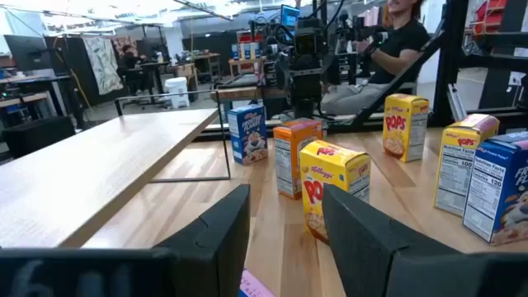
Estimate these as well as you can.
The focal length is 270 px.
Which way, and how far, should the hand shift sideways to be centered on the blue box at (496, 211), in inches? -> right 9.7 inches
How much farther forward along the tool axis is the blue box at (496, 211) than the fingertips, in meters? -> 0.159 meters
